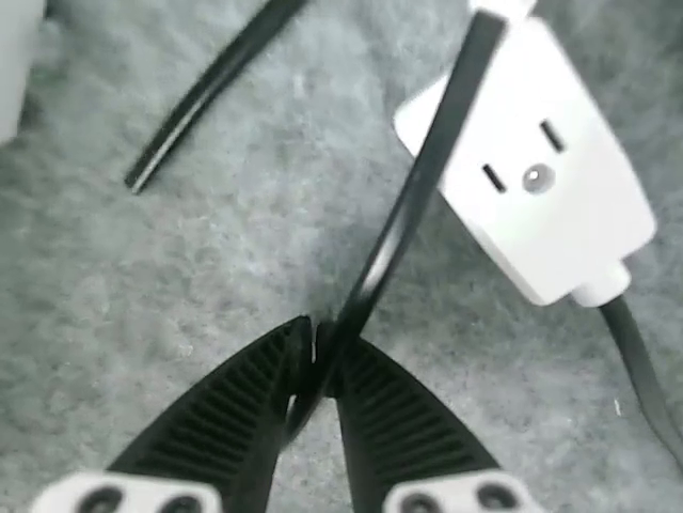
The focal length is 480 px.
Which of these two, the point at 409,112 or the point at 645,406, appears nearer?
the point at 409,112

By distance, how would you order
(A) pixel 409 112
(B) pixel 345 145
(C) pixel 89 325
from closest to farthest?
(A) pixel 409 112
(B) pixel 345 145
(C) pixel 89 325

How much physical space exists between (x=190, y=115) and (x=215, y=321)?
0.169ft

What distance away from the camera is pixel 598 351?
0.13 m

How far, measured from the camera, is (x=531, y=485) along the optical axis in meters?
0.15

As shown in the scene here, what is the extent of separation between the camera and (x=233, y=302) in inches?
4.82

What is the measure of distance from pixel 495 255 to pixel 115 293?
9.2 cm

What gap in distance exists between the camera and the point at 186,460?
3.22 inches

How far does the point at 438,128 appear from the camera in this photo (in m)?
0.09

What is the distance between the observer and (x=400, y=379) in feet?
0.34

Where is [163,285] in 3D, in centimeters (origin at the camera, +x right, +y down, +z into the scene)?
(-4.7, 0.7, 12.1)

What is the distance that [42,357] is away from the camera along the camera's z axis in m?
0.13

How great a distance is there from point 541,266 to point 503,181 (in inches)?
0.76

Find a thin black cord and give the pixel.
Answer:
[416, 192]

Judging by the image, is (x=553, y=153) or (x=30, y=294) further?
(x=30, y=294)

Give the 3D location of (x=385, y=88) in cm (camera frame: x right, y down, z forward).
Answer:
(0.7, -3.5, 10.1)

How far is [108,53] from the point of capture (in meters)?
0.10

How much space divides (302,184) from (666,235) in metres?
0.09
